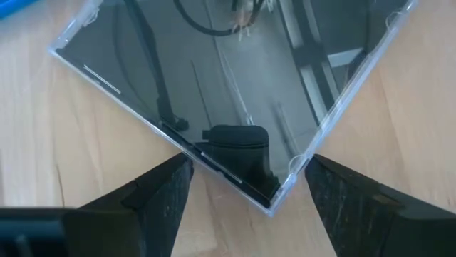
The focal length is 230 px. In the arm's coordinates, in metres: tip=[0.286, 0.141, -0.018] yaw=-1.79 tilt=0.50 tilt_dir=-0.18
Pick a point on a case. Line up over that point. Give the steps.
Case: at (238, 73)
Where the gripper would land: (249, 168)
Error right in the picture: about -0.005 m
Error up in the picture: about 0.043 m
Picture right, in the arm's axes = (cos(yaw), sin(yaw)) = (cos(-1.79), sin(-1.79)) = (-0.217, -0.976)
Picture up, in the arm's axes = (-sin(yaw), cos(yaw)) = (0.976, -0.217)
Move = error right * picture right + error up * picture up = -0.005 * (-0.217, -0.976) + 0.043 * (0.976, -0.217) = (0.043, -0.004) m
New position = tip + move = (0.286, 0.141) + (0.043, -0.004) = (0.329, 0.137) m
Distance to move = sqrt(0.043^2 + (-0.004)^2) = 0.043 m
Lined up before the move (within 0.02 m)? 0.043 >= 0.02, so no
